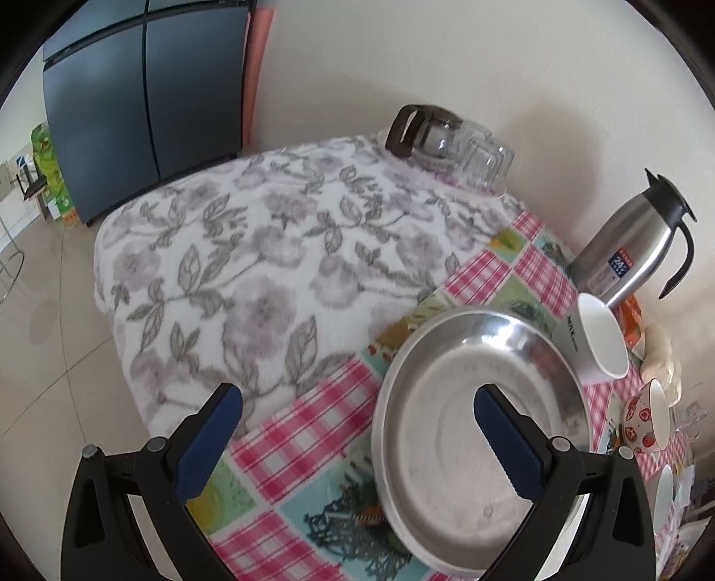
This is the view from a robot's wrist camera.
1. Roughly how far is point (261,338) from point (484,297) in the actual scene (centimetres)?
approx. 23.7 centimeters
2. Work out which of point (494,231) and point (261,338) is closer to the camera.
point (261,338)
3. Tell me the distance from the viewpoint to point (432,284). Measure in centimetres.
approx. 27.9 centimeters
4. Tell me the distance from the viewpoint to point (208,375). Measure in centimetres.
approx. 18.2 centimeters
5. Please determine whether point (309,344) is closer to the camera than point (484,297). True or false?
true
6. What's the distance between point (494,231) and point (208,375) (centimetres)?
approx. 41.7 centimeters
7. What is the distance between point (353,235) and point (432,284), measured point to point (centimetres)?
approx. 10.1 centimeters
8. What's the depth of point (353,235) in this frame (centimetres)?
approx. 29.6 centimeters
